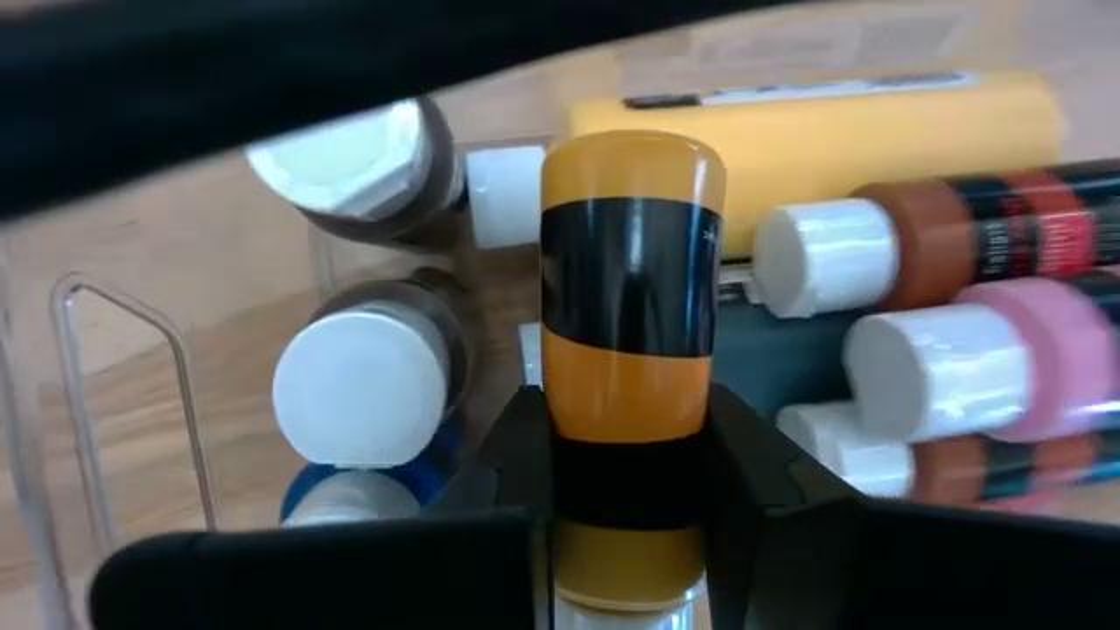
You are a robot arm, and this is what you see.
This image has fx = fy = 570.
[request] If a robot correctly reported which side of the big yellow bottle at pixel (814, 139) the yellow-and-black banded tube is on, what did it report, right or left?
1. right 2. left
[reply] 2
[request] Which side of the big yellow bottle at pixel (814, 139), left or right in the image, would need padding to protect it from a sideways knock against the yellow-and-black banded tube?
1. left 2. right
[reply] 1
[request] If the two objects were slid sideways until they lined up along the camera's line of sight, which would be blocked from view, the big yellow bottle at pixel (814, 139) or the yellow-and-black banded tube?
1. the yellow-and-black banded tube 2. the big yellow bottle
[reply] 2
